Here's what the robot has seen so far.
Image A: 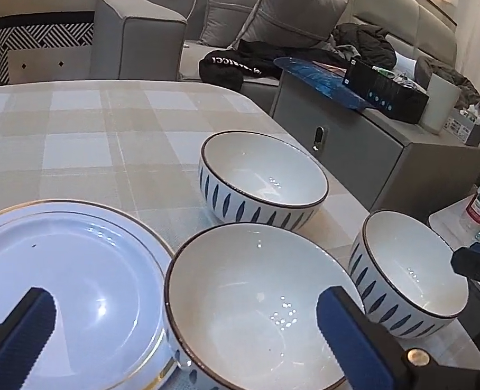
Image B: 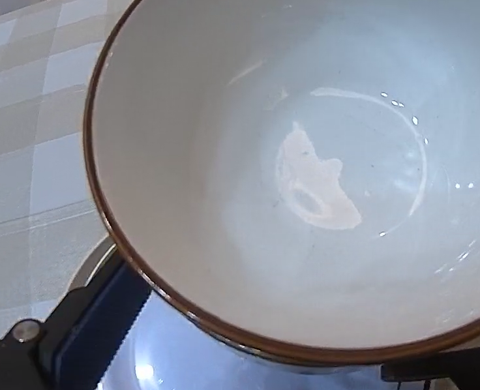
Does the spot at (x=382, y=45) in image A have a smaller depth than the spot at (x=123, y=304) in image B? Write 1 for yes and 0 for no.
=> 0
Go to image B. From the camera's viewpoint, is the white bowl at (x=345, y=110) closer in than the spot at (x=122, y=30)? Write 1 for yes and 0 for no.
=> 0
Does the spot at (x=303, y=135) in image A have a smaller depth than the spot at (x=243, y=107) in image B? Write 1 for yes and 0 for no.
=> 0
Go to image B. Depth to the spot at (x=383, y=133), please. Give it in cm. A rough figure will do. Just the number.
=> 12
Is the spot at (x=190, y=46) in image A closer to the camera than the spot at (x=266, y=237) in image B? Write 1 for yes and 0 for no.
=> 0
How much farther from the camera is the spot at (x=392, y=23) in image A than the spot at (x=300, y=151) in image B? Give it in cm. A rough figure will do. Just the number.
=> 180
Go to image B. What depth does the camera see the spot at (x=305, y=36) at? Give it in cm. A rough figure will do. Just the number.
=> 12
